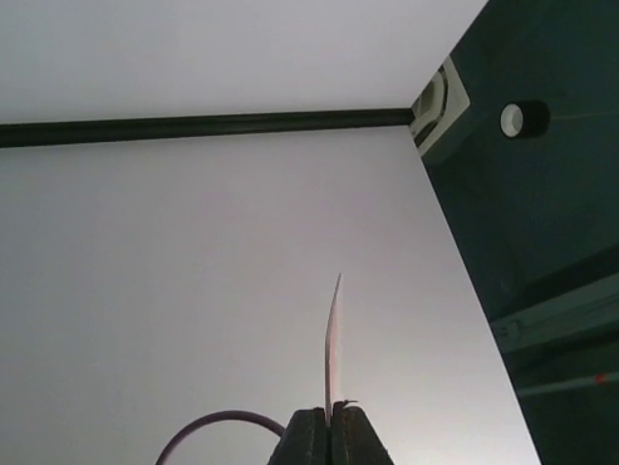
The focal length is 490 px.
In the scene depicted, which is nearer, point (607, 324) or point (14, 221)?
point (14, 221)

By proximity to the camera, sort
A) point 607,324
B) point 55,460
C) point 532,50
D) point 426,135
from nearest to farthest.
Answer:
point 55,460 → point 607,324 → point 532,50 → point 426,135

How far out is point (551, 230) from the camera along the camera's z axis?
8.121ft

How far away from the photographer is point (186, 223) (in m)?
0.885

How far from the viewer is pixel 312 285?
0.901 metres

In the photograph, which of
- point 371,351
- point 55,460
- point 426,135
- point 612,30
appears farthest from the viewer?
point 426,135

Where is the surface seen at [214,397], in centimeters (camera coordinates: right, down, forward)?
(-15.2, 26.3, 77.4)

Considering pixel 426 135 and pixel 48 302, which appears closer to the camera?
pixel 48 302

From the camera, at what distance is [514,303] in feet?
8.913

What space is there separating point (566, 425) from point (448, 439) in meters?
2.157

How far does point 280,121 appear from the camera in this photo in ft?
3.331

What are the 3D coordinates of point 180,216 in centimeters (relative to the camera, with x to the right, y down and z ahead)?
(-23.0, -2.7, 88.6)

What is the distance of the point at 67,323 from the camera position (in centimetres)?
76.0

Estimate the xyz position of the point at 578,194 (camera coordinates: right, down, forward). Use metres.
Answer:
(1.300, -0.185, 2.336)

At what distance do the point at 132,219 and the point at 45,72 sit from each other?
10.13 inches

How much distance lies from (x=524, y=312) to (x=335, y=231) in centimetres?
208.8

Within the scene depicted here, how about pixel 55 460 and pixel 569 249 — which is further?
pixel 569 249

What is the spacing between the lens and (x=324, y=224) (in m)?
0.963

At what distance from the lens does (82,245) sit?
2.677 feet

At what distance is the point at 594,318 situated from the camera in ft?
7.605

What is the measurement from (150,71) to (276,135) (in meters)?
0.287

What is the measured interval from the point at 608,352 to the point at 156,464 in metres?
2.336

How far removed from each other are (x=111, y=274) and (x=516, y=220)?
2.340 metres
